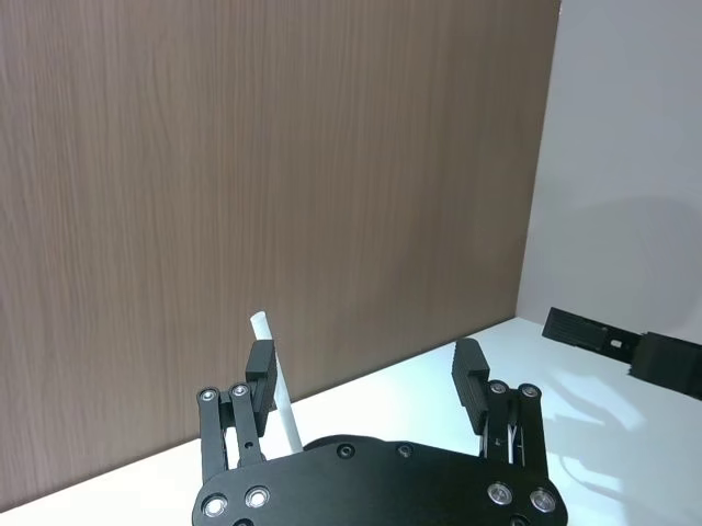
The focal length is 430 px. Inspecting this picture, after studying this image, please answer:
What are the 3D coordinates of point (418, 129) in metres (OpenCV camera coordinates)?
(0.090, -0.178, 0.567)

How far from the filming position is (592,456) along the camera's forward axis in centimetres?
46.1

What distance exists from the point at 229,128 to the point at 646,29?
0.645 m

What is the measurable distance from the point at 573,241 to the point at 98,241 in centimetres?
73.3

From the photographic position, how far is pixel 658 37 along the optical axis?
631 millimetres

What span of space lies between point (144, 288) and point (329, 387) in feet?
0.920

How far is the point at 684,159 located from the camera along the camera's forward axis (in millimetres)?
630

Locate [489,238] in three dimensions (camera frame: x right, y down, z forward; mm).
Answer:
(240, -46, 742)

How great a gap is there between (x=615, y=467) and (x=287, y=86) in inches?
20.39

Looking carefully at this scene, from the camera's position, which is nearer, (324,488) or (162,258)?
(324,488)

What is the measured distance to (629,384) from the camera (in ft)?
2.068

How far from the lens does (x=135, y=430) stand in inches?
16.06

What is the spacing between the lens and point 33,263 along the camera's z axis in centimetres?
32.4

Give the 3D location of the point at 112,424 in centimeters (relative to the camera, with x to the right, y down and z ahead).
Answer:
(-21.8, 14.7, 39.2)

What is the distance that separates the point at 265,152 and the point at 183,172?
0.085 metres

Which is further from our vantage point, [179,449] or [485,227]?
[485,227]

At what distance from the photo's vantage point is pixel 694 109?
0.611 metres

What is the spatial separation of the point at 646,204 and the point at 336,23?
1.821ft

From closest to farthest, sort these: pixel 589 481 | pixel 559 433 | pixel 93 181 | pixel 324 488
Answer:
pixel 324 488 < pixel 93 181 < pixel 589 481 < pixel 559 433

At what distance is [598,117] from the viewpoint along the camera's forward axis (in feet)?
2.315

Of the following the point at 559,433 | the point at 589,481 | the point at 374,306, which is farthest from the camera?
the point at 374,306

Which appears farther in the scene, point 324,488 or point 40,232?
point 40,232

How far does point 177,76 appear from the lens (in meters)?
0.360
